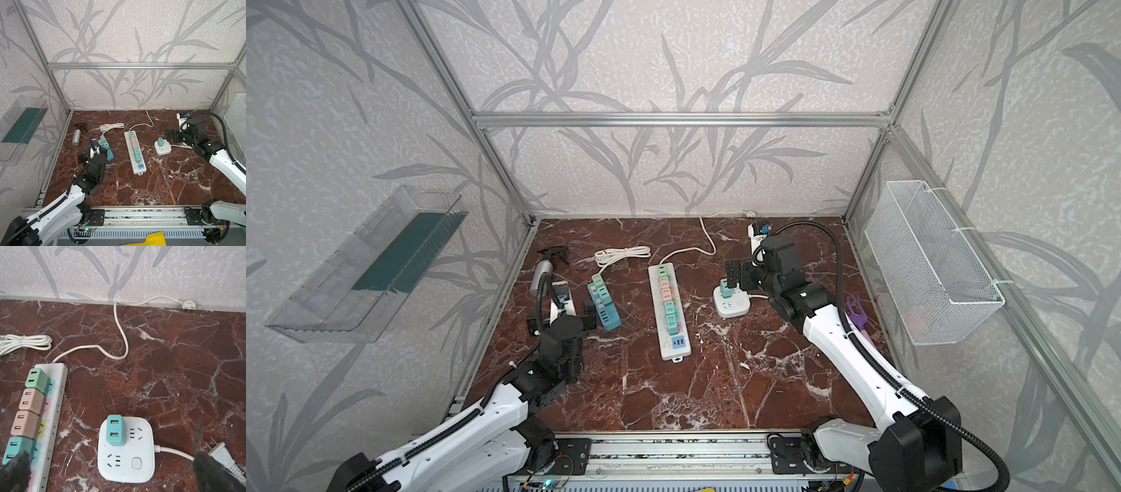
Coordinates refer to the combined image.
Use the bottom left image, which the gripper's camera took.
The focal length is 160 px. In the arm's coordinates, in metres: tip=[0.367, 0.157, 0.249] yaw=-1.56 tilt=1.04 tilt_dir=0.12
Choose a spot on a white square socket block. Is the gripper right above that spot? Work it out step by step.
White square socket block: at (124, 472)
Where the gripper would land: (132, 469)
Offset right in the picture ≈ -0.013 m
Offset up in the picture ≈ -0.003 m
Picture right, in the arm's axes = (cos(yaw), sin(yaw)) = (cos(-1.56), sin(-1.56)) = (0.011, -1.000)
Picture up, in the arm's axes = (-sin(yaw), cos(yaw)) = (1.000, 0.011)
Move = offset right * picture right + offset up * picture up = -0.013 * (0.011, -1.000) + (-0.003) * (1.000, 0.011) = (-0.003, 0.013) m
Target = tip + move = (0.367, 0.157) + (-0.003, 0.013) = (0.364, 0.170) m
Length of the move = sqrt((-0.003)^2 + 0.013^2) = 0.013 m
Lined up (within 0.02 m)? 0.013 < 0.02, so yes
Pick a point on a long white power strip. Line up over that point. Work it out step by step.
Long white power strip: at (57, 400)
Where the gripper would land: (132, 469)
Offset right in the picture ≈ -0.152 m
Offset up in the picture ≈ 0.124 m
Picture right, in the arm's axes = (cos(yaw), sin(yaw)) = (cos(-1.56), sin(-1.56)) = (0.011, -1.000)
Picture up, in the arm's axes = (-sin(yaw), cos(yaw)) = (1.000, 0.011)
Move = offset right * picture right + offset up * picture up = -0.152 * (0.011, -1.000) + 0.124 * (1.000, 0.011) = (0.122, 0.153) m
Target = tip + move = (0.367, 0.157) + (0.122, 0.153) = (0.489, 0.310) m
Length of the move = sqrt(0.122^2 + 0.153^2) = 0.196 m
Lined up before the move (within 0.02 m)? 0.196 >= 0.02, so no
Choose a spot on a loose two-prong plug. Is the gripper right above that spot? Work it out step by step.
Loose two-prong plug: at (219, 451)
Where the gripper would land: (132, 469)
Offset right in the picture ≈ 0.146 m
Offset up in the picture ≈ 0.023 m
Picture right, in the arm's axes = (cos(yaw), sin(yaw)) = (cos(-1.56), sin(-1.56)) = (0.011, -1.000)
Picture up, in the arm's axes = (-sin(yaw), cos(yaw)) = (1.000, 0.011)
Move = offset right * picture right + offset up * picture up = 0.146 * (0.011, -1.000) + 0.023 * (1.000, 0.011) = (0.025, -0.146) m
Target = tip + move = (0.367, 0.157) + (0.025, -0.146) = (0.392, 0.011) m
Length of the move = sqrt(0.025^2 + (-0.146)^2) = 0.148 m
Lined up (within 0.02 m)? 0.148 >= 0.02, so no
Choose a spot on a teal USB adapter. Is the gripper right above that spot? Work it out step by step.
Teal USB adapter: at (115, 429)
Where the gripper would land: (132, 469)
Offset right in the picture ≈ -0.019 m
Offset up in the picture ≈ 0.051 m
Picture right, in the arm's axes = (cos(yaw), sin(yaw)) = (cos(-1.56), sin(-1.56)) = (0.011, -1.000)
Picture up, in the arm's axes = (-sin(yaw), cos(yaw)) = (1.000, 0.011)
Move = offset right * picture right + offset up * picture up = -0.019 * (0.011, -1.000) + 0.051 * (1.000, 0.011) = (0.051, 0.020) m
Target = tip + move = (0.367, 0.157) + (0.051, 0.020) = (0.418, 0.177) m
Length of the move = sqrt(0.051^2 + 0.020^2) = 0.055 m
Lined up (within 0.02 m)? 0.055 >= 0.02, so no
